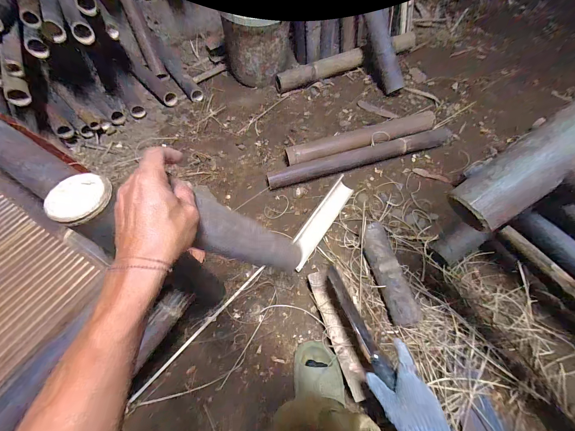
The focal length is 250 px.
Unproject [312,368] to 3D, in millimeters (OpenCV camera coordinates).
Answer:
(58, 353, 566)

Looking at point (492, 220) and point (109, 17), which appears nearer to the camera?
point (492, 220)

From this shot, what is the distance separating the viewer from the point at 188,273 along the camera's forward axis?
25.94 inches

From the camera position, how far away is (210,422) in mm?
555

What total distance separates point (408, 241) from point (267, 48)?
0.912 meters

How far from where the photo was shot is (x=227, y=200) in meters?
0.869

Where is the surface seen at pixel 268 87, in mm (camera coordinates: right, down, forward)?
(-87, -591, 1136)

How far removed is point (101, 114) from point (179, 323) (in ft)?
3.063

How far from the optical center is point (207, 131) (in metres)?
1.036

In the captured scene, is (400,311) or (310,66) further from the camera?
(310,66)

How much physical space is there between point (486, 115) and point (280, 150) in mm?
855

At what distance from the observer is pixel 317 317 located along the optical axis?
655 mm

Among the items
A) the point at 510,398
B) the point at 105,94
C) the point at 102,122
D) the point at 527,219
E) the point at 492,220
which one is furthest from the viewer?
the point at 105,94

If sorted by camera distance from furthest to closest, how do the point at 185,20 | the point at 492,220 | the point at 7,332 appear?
1. the point at 185,20
2. the point at 7,332
3. the point at 492,220

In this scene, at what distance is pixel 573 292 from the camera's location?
2.092 ft

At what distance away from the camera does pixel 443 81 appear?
3.635 feet

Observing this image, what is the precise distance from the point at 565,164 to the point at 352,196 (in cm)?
56.2

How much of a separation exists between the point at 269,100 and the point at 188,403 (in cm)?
110.7

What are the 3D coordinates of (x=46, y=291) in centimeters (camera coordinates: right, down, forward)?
(-38.6, 12.2, 39.4)

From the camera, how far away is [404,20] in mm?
1194

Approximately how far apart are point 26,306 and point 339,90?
118.7cm

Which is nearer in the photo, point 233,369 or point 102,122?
point 233,369

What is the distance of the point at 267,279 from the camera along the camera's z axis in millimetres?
712
